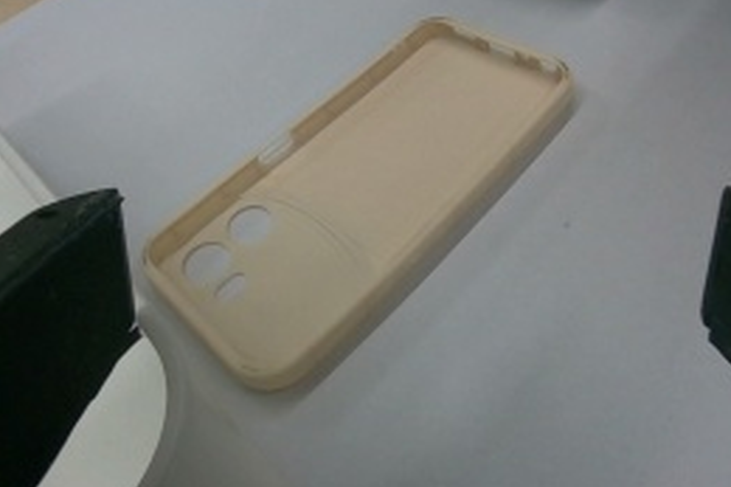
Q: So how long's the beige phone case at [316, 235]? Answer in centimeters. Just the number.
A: 17.2
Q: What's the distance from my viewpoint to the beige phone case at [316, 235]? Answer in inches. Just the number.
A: 8.7
